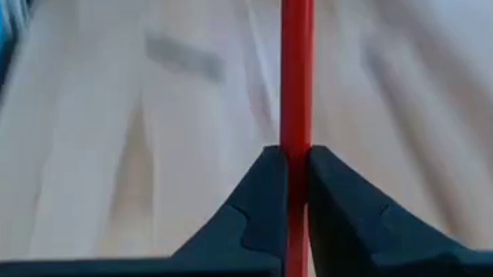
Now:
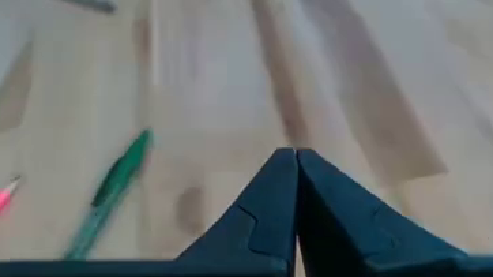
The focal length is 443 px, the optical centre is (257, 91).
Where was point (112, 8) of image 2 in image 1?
[219, 63]
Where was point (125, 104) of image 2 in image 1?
hidden
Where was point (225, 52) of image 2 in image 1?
[352, 121]
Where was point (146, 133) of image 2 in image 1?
hidden
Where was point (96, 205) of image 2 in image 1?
out of view
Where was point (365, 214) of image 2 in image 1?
on the gripper
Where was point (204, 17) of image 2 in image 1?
[320, 76]
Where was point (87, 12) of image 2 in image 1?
[192, 69]
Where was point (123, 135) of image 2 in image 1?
hidden
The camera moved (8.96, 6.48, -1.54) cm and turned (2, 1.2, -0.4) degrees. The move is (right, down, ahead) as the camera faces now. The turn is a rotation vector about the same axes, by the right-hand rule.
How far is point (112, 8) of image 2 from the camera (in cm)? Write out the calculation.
Same point in image 1: (219, 63)
Lens distortion: small
Corrected for the turn = (219, 63) rotated by (-2, -1.2, 0.4) degrees = (210, 78)
Shift in x = 210 - 112 = 98 px
Pixels from centre = 210 - 257 = -47 px
Depth = (focal length × move right - pixels from centre × move ahead) / shift = (443 × 8.96 - (-47) × (-1.54)) / 98 = (3969.28 - 72.38) / 98 = 3896.9 / 98 = 39.8 cm
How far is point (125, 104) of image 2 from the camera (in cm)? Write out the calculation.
Same point in image 1: hidden, so can't triangulate
Depth by eye ≈ 31.5 cm
